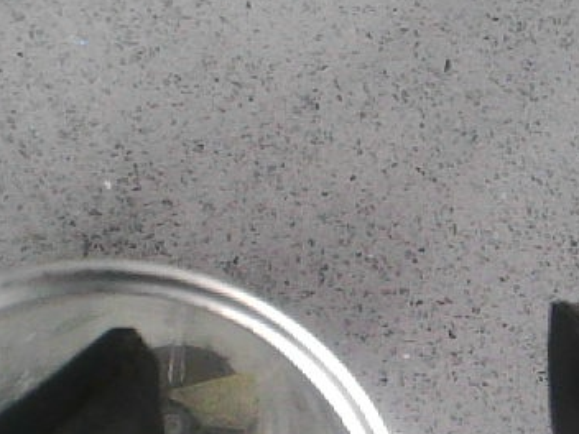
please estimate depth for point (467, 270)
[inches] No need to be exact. 13 inches
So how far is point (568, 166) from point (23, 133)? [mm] 223 millimeters
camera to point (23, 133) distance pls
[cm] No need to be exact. 32 centimeters
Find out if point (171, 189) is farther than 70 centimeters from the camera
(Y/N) N
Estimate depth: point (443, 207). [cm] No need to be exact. 33 centimeters
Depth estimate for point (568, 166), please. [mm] 342 millimeters
